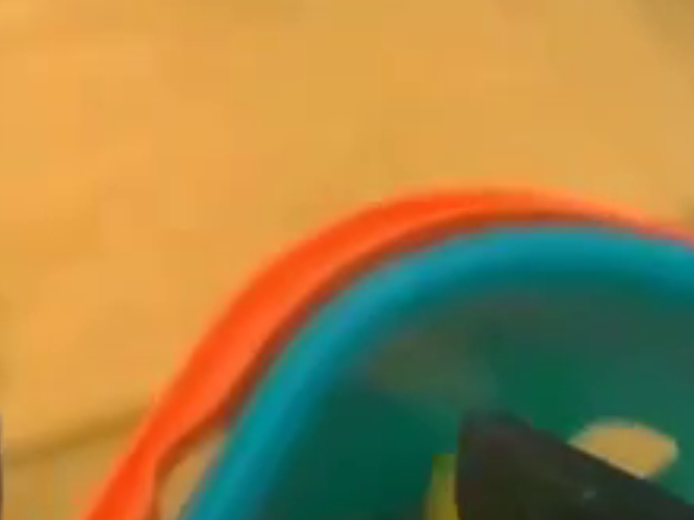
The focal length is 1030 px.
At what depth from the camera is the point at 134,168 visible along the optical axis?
0.244 meters

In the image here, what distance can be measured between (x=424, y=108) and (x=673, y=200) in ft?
0.201

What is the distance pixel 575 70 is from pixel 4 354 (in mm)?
157

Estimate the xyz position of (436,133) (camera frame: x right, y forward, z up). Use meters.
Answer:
(0.020, 0.261, 0.030)

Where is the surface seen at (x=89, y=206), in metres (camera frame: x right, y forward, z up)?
(-0.061, 0.238, 0.013)

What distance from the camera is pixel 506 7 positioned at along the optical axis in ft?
0.921

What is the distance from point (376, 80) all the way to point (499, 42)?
3.4 centimetres

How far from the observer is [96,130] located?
24.8 cm

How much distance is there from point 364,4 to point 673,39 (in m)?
0.077

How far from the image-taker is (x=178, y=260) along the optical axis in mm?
236

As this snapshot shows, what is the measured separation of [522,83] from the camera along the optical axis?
27.1 cm

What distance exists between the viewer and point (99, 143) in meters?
0.246

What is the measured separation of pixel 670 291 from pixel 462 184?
0.111 meters

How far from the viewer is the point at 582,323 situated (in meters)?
0.152

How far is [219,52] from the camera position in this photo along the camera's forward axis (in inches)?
10.34

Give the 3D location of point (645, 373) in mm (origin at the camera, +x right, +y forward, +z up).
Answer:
(41, 159, -17)

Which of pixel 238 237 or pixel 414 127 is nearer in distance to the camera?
pixel 238 237

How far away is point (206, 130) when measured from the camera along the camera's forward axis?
252 mm

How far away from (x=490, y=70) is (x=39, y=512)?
154 mm

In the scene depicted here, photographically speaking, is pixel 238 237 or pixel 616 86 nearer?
pixel 238 237
